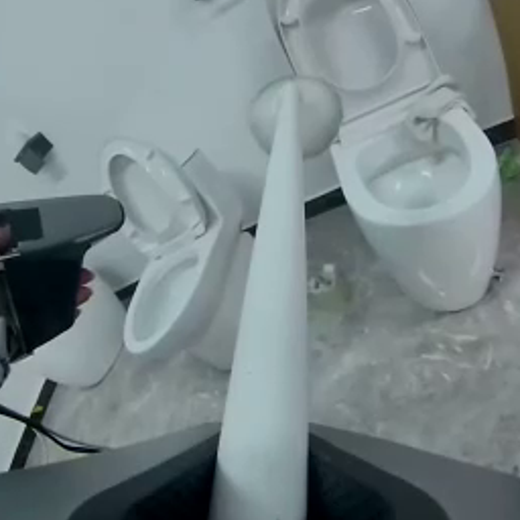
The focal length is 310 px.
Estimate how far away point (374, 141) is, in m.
0.80
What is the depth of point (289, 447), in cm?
8.5
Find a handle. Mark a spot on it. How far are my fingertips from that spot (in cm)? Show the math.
Where the fingertips would meet: at (244, 411), depth ≈ 10.7 cm
Handle: at (263, 352), depth ≈ 10.1 cm
Forward = object depth − fingertip depth = 10.1 − 10.7 = -0.6 cm
Right of the fingertips ≈ 0.7 cm
Down from the fingertips ≈ -2.4 cm
Straight-line distance = √(forward² + right² + down²) = √((-0.6)² + 0.7² + (-2.4)²) = 2.6 cm
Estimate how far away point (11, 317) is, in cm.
16.5
